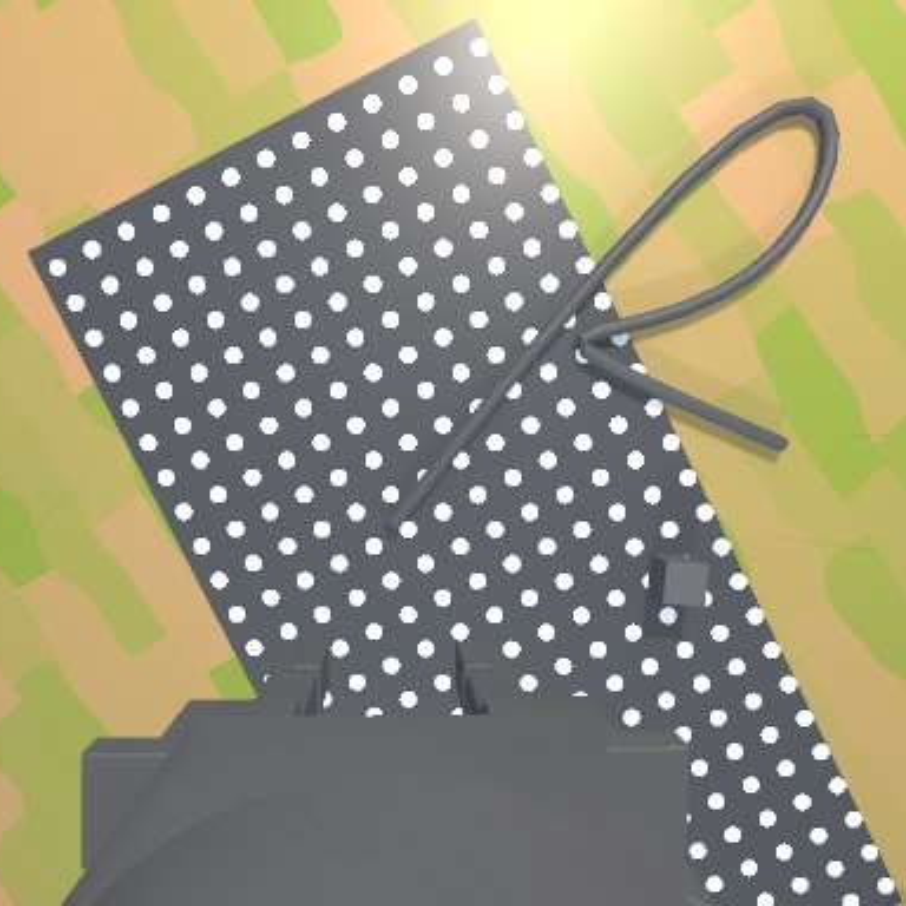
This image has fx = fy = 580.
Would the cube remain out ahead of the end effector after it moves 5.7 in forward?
No
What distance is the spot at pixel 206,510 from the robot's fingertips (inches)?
5.8
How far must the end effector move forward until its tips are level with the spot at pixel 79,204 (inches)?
4.7
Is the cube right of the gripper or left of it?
right
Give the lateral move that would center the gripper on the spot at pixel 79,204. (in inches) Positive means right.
-5.6
